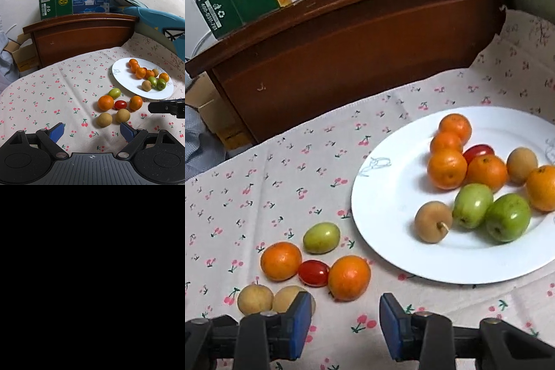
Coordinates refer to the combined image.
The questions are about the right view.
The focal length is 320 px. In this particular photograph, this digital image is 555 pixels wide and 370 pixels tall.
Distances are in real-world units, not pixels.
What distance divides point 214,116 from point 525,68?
58.7 centimetres

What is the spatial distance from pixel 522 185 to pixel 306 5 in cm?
33.1

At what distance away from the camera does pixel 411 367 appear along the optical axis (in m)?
0.16

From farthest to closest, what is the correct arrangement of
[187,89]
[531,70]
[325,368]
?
[187,89]
[531,70]
[325,368]

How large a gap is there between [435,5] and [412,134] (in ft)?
0.67

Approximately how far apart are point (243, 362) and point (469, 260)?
6.54 inches

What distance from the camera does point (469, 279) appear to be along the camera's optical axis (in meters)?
0.18

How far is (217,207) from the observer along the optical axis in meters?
0.37

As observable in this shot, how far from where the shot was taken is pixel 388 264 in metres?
0.23

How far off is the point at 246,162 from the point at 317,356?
0.31 m

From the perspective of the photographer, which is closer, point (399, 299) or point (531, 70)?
point (399, 299)

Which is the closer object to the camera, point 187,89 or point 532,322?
point 532,322

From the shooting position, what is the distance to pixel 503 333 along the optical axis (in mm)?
77

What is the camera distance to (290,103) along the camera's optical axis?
472mm

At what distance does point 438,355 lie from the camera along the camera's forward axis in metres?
0.07

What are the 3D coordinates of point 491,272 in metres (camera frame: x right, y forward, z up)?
(0.077, 0.183, -0.053)

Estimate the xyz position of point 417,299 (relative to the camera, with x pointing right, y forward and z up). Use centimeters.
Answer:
(3.2, 19.7, -7.5)

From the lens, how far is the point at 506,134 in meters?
0.28

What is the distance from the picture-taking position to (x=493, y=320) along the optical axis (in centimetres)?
8.6

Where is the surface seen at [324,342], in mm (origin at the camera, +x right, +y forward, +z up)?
(-30, 193, -106)

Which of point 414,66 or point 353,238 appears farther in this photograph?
point 414,66

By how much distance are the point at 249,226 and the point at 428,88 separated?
11.17 inches

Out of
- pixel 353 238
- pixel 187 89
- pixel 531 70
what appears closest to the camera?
pixel 353 238
